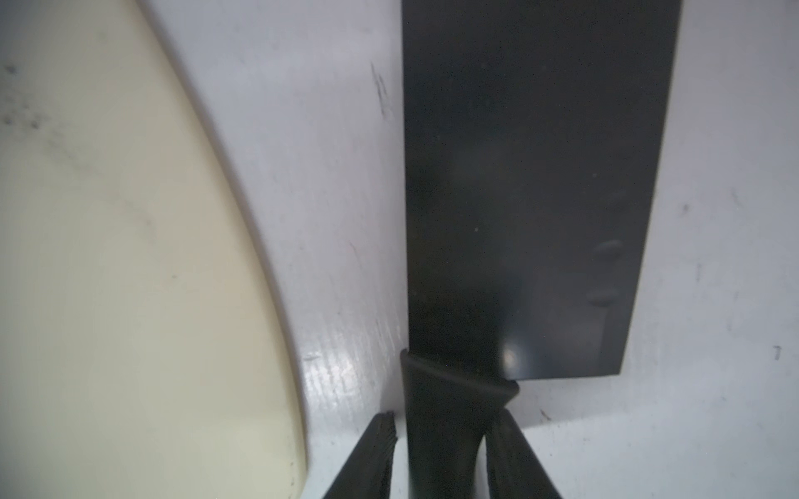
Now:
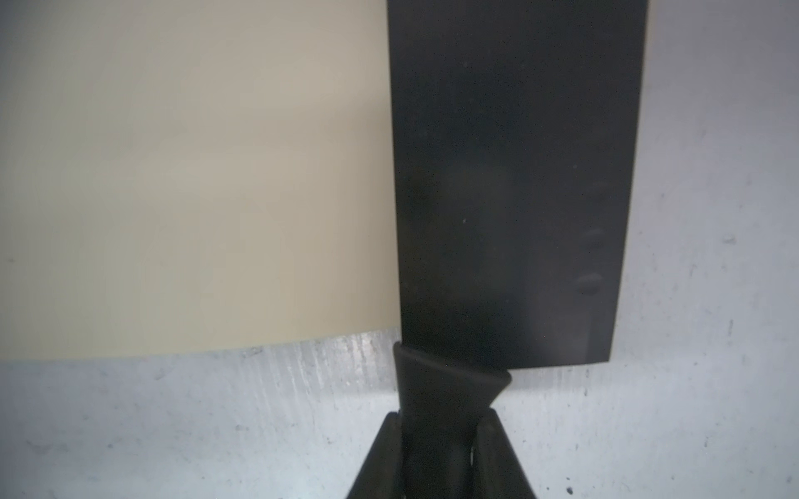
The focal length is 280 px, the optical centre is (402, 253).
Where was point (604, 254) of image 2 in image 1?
moved
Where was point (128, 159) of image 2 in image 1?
out of view
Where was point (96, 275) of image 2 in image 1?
out of view
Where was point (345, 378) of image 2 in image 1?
out of view
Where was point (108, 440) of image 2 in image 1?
out of view
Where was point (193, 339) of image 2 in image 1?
out of view
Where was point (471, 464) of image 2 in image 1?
on the gripper
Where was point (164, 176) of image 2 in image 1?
out of view
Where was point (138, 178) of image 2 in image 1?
out of view
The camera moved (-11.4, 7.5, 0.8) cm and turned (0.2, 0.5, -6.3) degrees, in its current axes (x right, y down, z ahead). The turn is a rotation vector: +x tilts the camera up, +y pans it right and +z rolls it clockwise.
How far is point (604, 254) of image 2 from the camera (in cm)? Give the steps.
In image 1: it moved, so can't triangulate
Estimated depth ≈ 7.9 cm
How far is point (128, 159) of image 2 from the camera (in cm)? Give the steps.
In image 1: out of view, so can't triangulate
Estimated depth ≈ 8.7 cm
